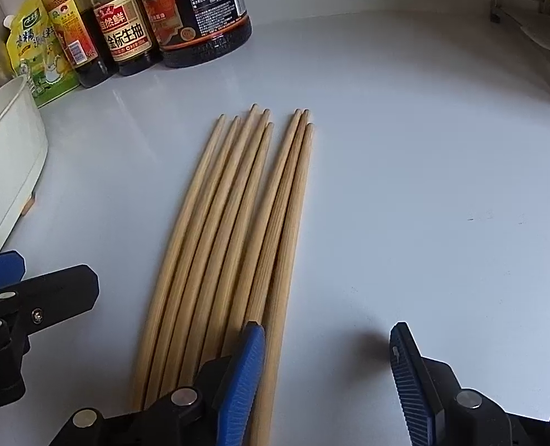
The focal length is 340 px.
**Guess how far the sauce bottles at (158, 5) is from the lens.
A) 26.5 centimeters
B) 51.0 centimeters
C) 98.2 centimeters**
A

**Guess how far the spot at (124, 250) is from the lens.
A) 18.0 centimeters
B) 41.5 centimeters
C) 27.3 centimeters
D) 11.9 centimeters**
A

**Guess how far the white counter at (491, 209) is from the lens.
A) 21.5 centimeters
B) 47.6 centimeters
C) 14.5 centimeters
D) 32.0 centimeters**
C

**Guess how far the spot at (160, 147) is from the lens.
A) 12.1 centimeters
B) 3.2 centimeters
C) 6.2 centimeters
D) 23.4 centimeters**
D

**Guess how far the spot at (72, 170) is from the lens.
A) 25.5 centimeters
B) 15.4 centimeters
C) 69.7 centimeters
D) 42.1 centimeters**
A

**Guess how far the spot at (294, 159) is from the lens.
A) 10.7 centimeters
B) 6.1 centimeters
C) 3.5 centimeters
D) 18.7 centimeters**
D

